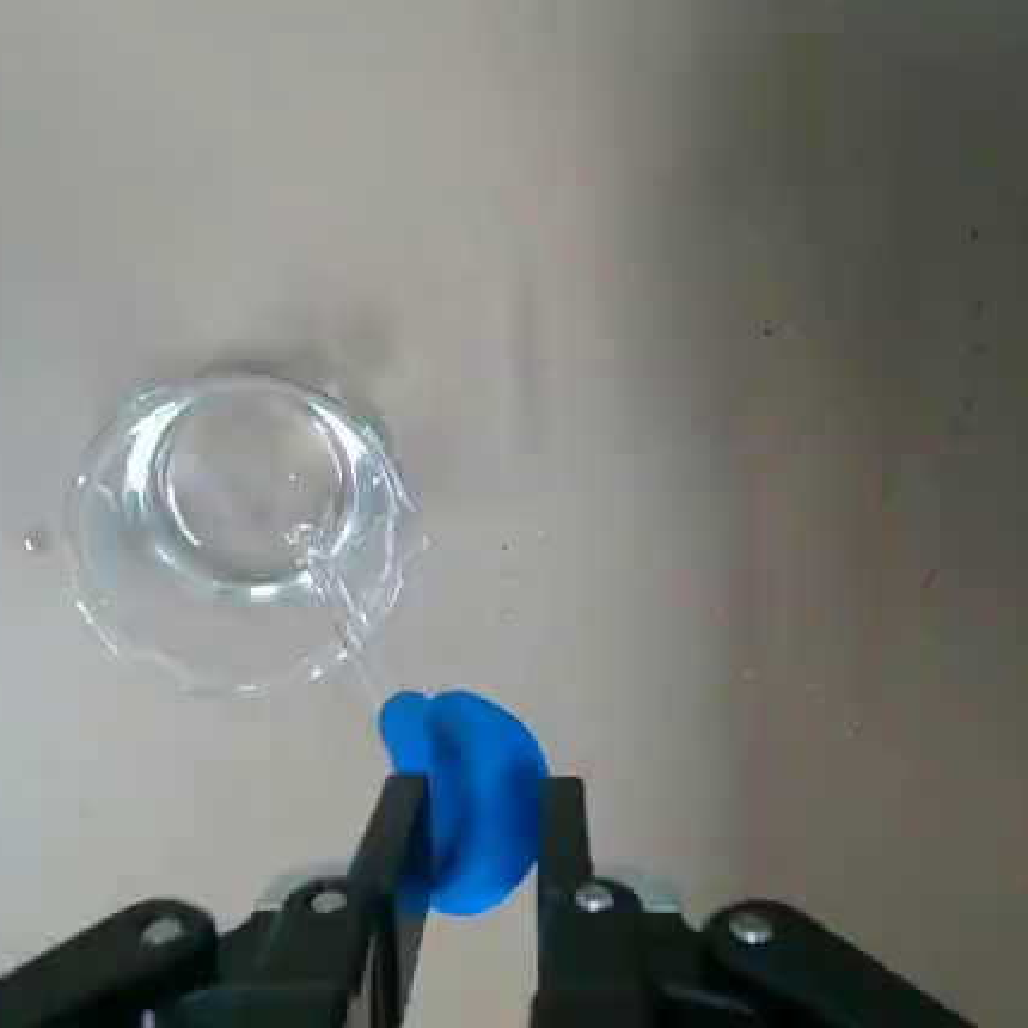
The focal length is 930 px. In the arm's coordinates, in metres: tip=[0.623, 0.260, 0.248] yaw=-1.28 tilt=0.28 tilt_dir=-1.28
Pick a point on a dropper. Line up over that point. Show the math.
Dropper: pixel (347, 613)
Where the gripper would land: (490, 820)
Offset right in the picture ≈ -0.006 m
Offset up in the picture ≈ -0.020 m (measured in the arm's xy plane; from this camera angle, the point appears above the landing spot)
Picture right, in the arm's axes = (cos(yaw), sin(yaw)) = (cos(-1.28), sin(-1.28)) = (0.287, -0.958)
Picture up, in the arm's axes = (-sin(yaw), cos(yaw)) = (0.958, 0.287)
Move = offset right * picture right + offset up * picture up = -0.006 * (0.287, -0.958) + (-0.020) * (0.958, 0.287) = (-0.021, 0.000) m
Target = tip + move = (0.623, 0.260) + (-0.021, 0.000) = (0.602, 0.260) m
Length of the move = sqrt((-0.021)^2 + 0.000^2) = 0.021 m
Lined up before the move (within 0.02 m)? 0.021 >= 0.02, so no
